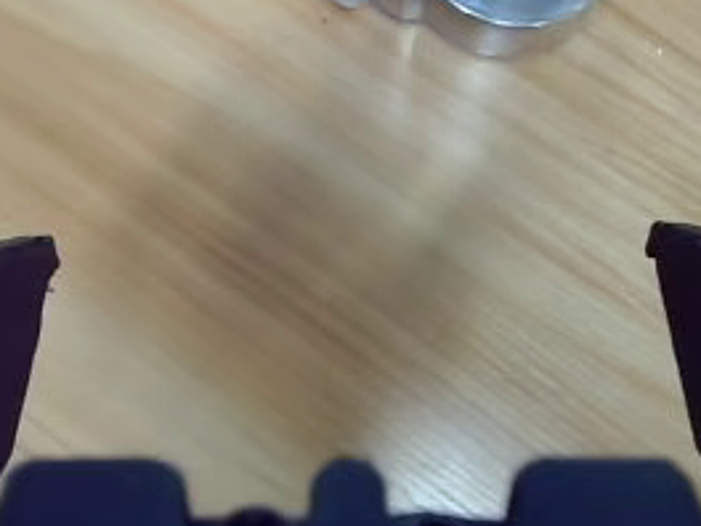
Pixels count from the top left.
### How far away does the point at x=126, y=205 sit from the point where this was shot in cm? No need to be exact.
26cm

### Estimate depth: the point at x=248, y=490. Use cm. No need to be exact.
25cm

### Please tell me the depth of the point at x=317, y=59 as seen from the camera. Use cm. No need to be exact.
27cm

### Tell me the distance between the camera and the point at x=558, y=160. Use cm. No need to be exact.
26cm

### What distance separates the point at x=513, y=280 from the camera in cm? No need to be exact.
26cm

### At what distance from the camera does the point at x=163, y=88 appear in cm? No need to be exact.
27cm

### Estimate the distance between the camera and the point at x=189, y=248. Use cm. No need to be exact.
26cm

